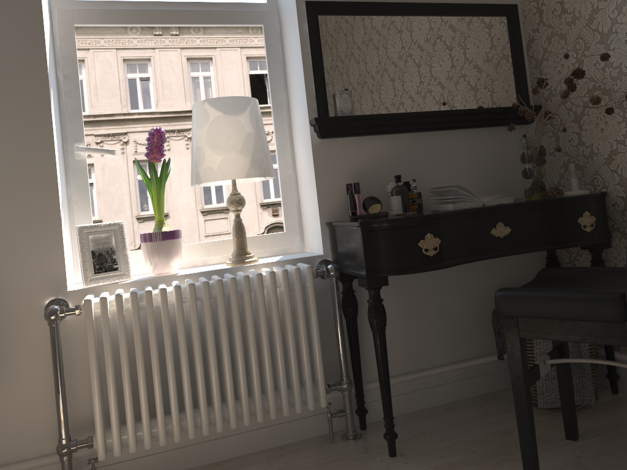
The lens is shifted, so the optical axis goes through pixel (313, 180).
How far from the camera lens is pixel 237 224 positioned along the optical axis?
2.15 metres

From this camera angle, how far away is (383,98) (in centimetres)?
231

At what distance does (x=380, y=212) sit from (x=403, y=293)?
36 cm

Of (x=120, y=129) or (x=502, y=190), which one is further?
(x=502, y=190)

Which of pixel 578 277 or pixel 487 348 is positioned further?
pixel 487 348

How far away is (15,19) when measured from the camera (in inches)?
74.6

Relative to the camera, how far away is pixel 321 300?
216cm

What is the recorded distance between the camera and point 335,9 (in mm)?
2266

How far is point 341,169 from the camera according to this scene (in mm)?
2232

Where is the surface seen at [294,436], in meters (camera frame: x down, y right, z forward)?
(0.98, -0.07, 2.08)

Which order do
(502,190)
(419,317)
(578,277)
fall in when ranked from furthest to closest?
(502,190), (419,317), (578,277)

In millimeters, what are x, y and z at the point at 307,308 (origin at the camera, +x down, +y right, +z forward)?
(482, -24, 2030)

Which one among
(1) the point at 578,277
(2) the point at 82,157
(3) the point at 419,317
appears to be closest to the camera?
(1) the point at 578,277

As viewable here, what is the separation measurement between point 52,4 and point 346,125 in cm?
129

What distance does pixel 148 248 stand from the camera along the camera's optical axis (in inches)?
79.7

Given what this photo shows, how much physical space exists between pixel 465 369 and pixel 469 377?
4 centimetres

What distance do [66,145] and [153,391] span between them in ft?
3.33

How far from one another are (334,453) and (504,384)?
884 mm

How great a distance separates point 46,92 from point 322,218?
1.12 m

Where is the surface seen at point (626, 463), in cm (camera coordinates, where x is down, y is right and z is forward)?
(87, 97, 167)

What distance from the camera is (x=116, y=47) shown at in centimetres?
224

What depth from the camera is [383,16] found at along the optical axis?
2.34m

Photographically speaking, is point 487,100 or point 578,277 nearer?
point 578,277
